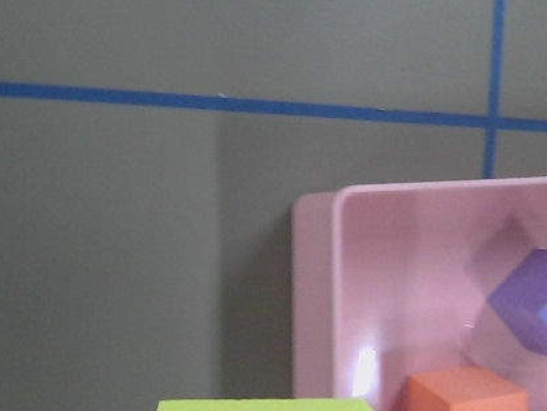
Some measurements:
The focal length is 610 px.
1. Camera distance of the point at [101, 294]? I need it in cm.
42.5 centimeters.
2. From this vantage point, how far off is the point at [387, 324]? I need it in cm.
48.8 centimeters.
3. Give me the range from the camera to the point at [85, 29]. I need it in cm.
41.6 centimeters.
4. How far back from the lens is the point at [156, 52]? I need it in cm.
43.0 centimeters.
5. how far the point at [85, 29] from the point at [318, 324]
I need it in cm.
25.4 centimeters.
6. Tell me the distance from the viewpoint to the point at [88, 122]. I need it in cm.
41.9 centimeters.
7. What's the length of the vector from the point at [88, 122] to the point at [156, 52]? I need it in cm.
6.9 centimeters.
